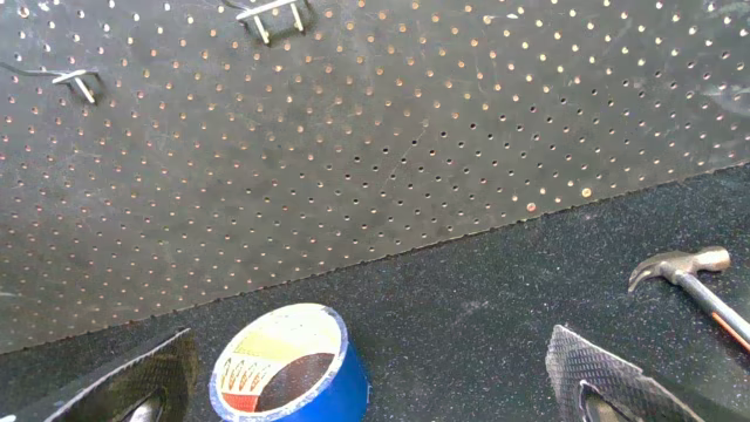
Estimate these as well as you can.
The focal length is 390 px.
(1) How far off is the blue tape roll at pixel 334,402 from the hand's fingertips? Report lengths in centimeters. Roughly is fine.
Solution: 14 centimeters
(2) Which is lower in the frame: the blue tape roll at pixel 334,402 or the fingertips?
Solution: the blue tape roll at pixel 334,402
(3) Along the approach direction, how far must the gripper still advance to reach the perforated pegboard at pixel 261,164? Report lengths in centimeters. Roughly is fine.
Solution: 25 centimeters
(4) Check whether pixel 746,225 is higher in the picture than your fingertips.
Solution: yes
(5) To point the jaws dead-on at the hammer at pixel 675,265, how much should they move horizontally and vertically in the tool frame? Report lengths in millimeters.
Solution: right by 198 millimeters / down by 76 millimeters
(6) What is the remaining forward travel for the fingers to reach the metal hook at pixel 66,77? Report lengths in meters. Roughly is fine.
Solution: 0.24 meters
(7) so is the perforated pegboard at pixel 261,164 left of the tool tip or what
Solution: yes
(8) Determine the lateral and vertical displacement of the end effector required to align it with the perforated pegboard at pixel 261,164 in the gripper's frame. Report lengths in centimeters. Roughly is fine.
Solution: left by 10 centimeters / down by 5 centimeters
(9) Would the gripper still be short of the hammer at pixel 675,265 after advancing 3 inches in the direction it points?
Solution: yes
